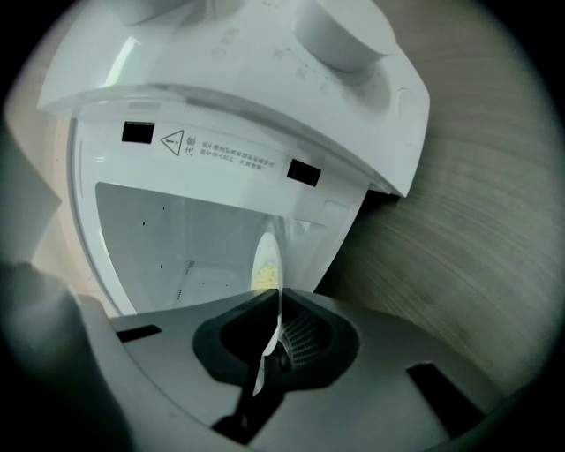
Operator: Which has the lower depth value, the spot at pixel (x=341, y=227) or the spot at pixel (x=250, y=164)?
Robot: The spot at pixel (x=250, y=164).
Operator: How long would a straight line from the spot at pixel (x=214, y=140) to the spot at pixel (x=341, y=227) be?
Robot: 11.4 centimetres.
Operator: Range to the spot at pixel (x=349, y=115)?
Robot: 4.3 centimetres.
